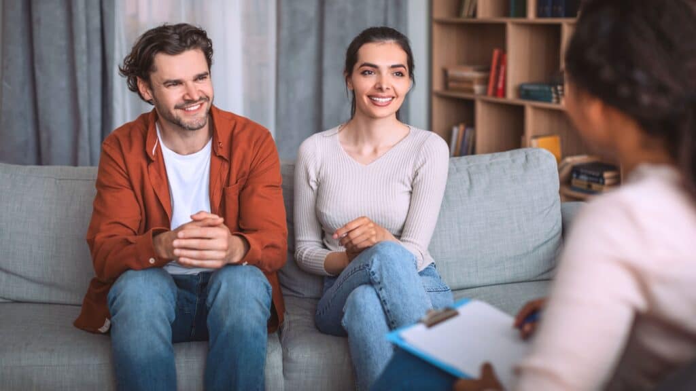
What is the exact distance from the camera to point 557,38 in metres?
3.76

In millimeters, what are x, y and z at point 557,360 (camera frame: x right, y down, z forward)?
(241, 190, 871)

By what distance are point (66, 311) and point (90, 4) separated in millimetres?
1996

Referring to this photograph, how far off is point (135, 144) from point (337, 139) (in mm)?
559

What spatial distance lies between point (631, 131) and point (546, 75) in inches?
119

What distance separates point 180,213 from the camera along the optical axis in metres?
1.98

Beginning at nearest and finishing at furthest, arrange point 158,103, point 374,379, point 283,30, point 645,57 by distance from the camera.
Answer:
point 645,57
point 374,379
point 158,103
point 283,30

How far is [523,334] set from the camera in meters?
1.12

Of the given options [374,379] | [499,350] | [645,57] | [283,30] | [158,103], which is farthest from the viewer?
[283,30]

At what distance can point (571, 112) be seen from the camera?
971 millimetres

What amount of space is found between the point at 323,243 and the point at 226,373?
1.77ft

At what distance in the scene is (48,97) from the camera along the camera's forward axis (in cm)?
367

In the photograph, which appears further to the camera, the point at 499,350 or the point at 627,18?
the point at 499,350

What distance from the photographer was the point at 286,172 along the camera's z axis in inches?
89.1

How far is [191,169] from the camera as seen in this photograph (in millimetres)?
2010

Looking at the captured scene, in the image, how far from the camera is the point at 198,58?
2.04 metres

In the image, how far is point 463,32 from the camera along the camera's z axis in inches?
173

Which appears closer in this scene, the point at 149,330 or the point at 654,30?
the point at 654,30

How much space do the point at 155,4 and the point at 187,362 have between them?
2.54 metres

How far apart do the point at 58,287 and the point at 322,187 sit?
31.6 inches

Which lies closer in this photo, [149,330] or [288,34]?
[149,330]

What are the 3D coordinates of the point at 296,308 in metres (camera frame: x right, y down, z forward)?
(-0.14, 0.31, 2.09)

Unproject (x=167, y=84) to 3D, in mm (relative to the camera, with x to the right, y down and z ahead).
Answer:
(-478, -294, 2002)
